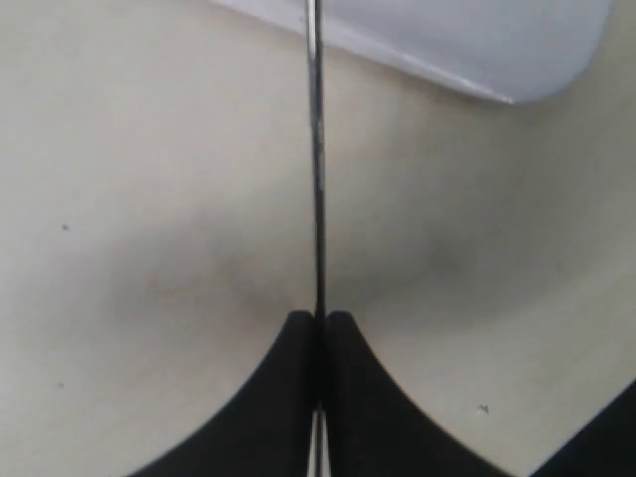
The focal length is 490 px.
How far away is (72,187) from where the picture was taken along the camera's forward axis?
0.121 metres

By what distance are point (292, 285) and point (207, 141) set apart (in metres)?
0.047

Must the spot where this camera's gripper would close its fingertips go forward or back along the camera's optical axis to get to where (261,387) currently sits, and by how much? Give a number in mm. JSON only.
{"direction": "back", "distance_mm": 37}

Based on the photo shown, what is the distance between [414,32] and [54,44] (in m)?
0.093

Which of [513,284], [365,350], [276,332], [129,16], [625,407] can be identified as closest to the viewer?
[365,350]

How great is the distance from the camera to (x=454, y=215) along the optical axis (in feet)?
0.505

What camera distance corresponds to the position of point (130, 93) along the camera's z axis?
4.80 inches

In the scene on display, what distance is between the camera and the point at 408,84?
5.65 inches

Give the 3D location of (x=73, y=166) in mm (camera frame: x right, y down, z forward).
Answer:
(-59, -12, 120)

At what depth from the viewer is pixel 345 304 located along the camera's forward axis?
147mm

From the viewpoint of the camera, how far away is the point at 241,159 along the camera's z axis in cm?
13.2

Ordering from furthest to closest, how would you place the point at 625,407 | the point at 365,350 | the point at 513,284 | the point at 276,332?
the point at 625,407
the point at 513,284
the point at 276,332
the point at 365,350

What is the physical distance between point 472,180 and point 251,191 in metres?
0.070

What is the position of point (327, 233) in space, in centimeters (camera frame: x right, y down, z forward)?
(0.3, 0.5, 14.2)

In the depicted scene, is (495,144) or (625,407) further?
(625,407)

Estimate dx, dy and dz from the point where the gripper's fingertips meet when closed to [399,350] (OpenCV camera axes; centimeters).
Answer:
(2.5, 1.0, 3.5)

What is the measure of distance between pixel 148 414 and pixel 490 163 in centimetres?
12.5

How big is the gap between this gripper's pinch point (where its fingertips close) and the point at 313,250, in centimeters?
3.1

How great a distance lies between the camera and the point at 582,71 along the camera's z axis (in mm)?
158

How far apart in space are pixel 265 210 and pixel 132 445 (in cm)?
7.3

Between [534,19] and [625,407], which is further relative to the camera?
[625,407]

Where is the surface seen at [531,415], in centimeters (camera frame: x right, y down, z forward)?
(7.6, 7.0, 17.4)

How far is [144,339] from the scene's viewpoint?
0.131 m

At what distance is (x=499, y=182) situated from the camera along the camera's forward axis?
0.157 m

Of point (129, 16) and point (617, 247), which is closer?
point (129, 16)

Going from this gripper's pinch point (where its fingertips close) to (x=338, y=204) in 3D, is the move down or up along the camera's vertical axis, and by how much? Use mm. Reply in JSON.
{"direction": "up", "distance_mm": 35}

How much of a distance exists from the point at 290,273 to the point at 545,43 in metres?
0.105
